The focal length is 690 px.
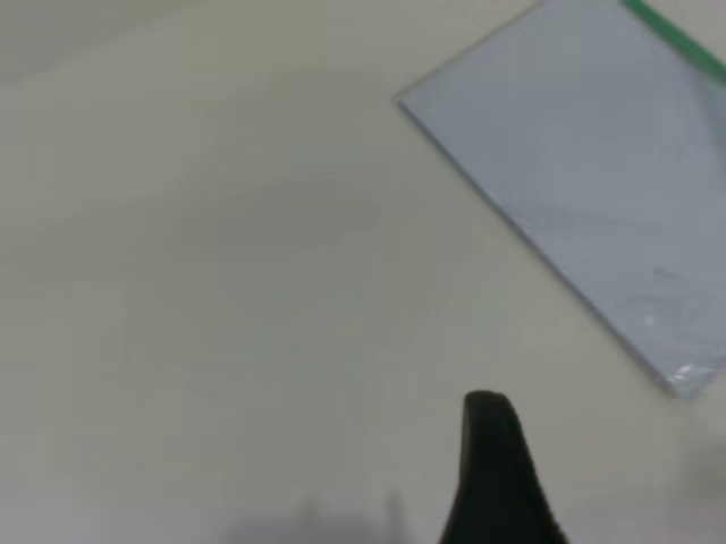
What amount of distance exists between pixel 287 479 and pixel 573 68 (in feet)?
1.323

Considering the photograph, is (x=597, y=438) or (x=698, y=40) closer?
(x=597, y=438)

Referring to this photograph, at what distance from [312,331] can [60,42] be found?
1.085ft

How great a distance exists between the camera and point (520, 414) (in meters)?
0.487

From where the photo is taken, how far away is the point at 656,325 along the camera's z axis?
51.0 cm

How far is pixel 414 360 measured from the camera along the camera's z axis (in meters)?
0.499

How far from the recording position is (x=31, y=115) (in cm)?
56.2

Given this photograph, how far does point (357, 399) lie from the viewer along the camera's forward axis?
488 millimetres

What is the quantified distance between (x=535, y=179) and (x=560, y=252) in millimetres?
64

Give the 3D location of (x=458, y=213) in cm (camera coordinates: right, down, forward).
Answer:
(6.9, -5.2, 54.0)

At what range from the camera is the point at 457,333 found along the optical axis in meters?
0.506

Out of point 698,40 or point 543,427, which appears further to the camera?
point 698,40

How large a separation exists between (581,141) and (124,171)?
1.192 ft

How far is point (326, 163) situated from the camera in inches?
21.75

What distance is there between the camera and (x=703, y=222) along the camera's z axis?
0.539 m

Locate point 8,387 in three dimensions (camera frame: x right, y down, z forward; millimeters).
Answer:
(-250, 74, 485)

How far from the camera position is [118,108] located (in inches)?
22.26

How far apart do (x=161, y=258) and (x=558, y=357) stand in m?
0.301

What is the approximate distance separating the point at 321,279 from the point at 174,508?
0.186m

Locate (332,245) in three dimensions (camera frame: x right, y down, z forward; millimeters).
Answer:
(-29, -27, 528)
